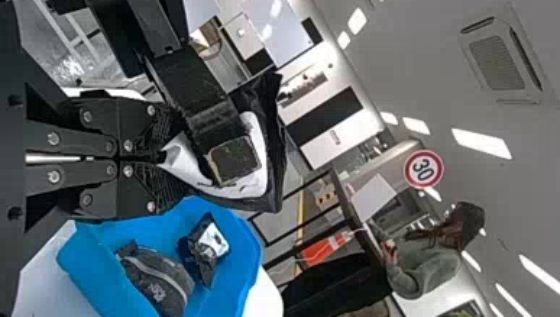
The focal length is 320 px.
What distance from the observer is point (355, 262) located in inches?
73.05

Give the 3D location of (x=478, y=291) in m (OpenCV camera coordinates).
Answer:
(4.397, 2.958, 6.812)

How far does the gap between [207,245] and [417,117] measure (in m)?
5.459

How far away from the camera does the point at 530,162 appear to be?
3.147 meters

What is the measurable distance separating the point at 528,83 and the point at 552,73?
220 millimetres

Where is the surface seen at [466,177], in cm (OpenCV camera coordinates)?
(290.6, 29.3, 479.1)

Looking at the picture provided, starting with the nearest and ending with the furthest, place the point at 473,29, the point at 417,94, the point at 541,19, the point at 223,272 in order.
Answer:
the point at 223,272
the point at 541,19
the point at 473,29
the point at 417,94

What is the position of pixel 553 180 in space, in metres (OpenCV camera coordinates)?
(2.667, 0.212, 2.968)

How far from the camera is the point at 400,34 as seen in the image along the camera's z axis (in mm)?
4125

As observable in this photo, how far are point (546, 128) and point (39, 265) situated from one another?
352.0 centimetres

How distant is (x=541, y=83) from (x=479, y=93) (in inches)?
35.07

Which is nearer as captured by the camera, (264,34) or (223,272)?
(223,272)

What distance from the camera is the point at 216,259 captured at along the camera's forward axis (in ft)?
1.699

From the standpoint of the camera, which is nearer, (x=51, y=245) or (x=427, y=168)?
(x=51, y=245)

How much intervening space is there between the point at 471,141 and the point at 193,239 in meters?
4.460

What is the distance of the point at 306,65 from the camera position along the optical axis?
6.688 m

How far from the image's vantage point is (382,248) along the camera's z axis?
172.6cm

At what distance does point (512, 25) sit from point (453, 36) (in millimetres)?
824

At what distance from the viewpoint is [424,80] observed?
426.2 centimetres

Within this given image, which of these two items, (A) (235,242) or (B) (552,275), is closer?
(A) (235,242)

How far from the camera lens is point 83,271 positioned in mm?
307

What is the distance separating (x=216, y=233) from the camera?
553 millimetres

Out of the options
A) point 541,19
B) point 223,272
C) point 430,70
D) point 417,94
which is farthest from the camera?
point 417,94
